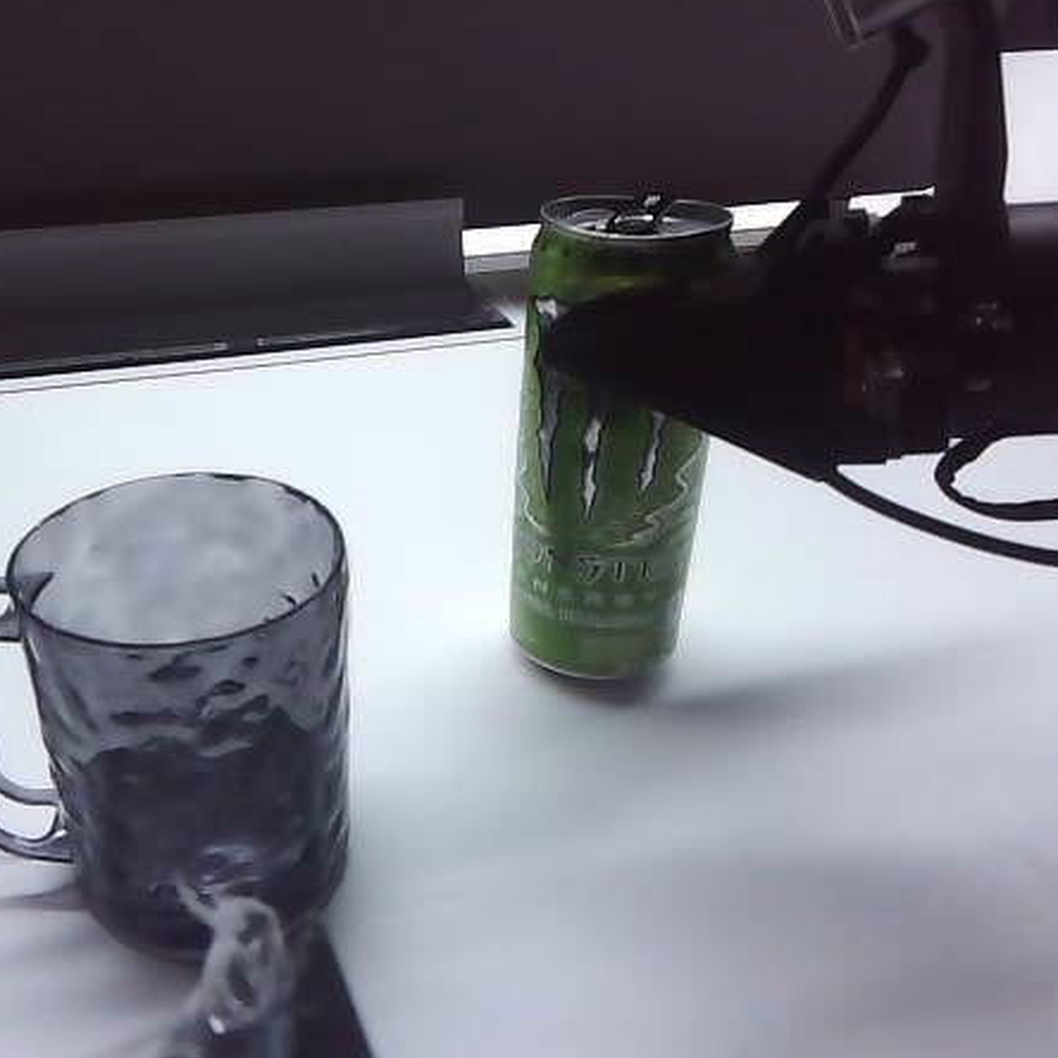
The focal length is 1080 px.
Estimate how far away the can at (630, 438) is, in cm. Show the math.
True size: about 5.5 cm
Edges: (520, 424), (706, 449)
Apparent size = sqrt((706 - 520)^2 + (449 - 424)^2) = 188 px
Depth = focal length * true size / apparent size = 1080 * 5.5 / 188 = 31.6 cm
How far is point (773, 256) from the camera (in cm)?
26.6
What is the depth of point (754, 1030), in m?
0.251
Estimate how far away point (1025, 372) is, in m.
0.256
